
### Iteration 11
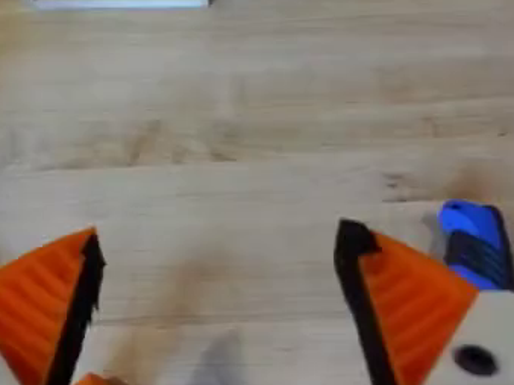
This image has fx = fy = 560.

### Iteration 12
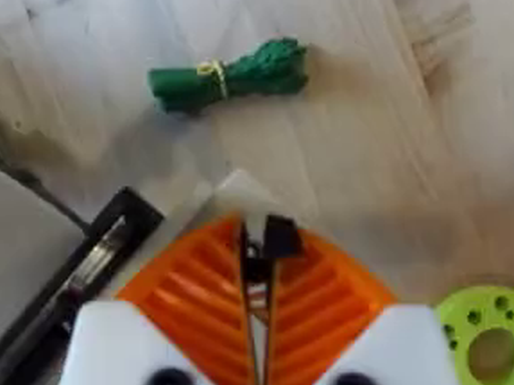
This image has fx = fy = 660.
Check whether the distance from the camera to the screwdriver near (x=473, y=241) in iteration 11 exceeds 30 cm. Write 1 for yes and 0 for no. 1
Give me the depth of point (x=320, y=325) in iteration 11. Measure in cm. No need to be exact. 41 cm.
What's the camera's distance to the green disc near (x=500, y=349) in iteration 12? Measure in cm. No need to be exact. 42 cm.
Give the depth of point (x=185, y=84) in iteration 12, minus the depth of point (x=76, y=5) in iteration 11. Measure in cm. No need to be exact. -10 cm.
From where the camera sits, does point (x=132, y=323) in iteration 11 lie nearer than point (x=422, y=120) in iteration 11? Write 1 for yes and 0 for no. 1
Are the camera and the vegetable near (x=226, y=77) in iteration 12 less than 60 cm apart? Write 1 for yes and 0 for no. 1
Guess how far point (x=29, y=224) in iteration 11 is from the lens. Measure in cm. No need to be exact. 44 cm.
